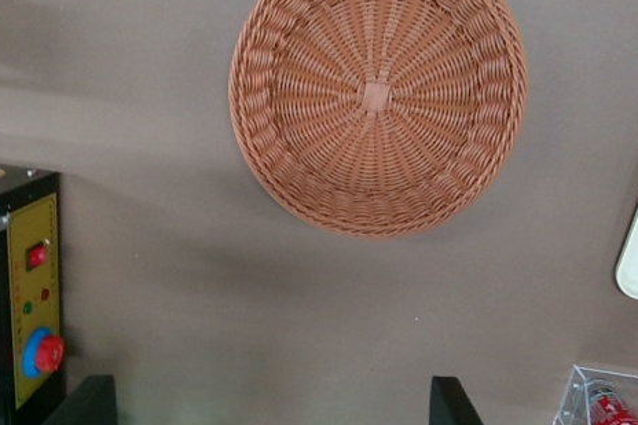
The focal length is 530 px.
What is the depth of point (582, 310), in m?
0.633
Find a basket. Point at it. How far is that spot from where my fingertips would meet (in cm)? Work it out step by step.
Where the fingertips would meet: at (277, 384), depth ≈ 16.3 cm
Basket: at (378, 85), depth ≈ 56.3 cm
Forward = object depth - fingertip depth = 56.3 - 16.3 = 40.0 cm
Right of the fingertips ≈ 7.7 cm
Down from the fingertips ≈ -18.7 cm
Total distance = sqrt(forward^2 + right^2 + down^2) = sqrt(40.0^2 + 7.7^2 + (-18.7)^2) = 44.8 cm
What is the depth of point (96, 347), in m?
0.685
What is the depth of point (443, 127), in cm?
57.2
